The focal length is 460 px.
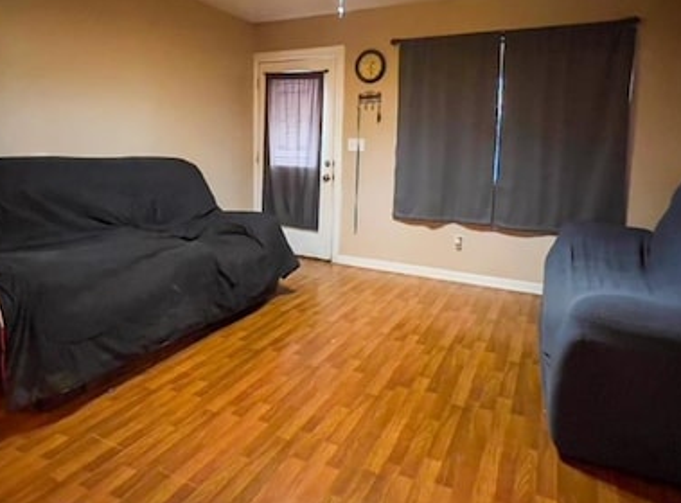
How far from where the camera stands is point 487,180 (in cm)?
361

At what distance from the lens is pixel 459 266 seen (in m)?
3.87

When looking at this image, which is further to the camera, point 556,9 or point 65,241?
point 556,9

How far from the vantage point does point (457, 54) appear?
3.49m

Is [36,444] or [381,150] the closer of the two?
[36,444]

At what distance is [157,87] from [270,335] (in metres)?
2.09

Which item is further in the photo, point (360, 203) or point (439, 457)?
point (360, 203)

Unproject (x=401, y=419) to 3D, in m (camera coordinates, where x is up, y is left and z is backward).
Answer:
(-0.67, -0.24, -1.98)

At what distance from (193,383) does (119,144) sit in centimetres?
189

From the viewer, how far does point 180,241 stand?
2691 millimetres

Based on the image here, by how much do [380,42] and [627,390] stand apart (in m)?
3.17

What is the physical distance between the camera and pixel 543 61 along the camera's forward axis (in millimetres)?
3251

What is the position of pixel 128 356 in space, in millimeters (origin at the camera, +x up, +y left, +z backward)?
(-469, 983, -2117)

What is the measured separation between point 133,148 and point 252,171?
144 centimetres

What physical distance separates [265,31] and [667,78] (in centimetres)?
329

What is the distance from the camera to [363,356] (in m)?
2.51

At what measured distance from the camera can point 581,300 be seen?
1.67m

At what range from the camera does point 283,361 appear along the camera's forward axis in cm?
240

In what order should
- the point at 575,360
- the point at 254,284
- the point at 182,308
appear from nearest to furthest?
1. the point at 575,360
2. the point at 182,308
3. the point at 254,284

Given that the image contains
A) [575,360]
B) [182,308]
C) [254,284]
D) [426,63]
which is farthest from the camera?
[426,63]

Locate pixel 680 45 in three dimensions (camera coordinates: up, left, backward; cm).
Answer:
(137, -222, -298)

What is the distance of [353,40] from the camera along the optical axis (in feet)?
12.6

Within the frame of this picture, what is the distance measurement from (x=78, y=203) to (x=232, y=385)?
1424mm
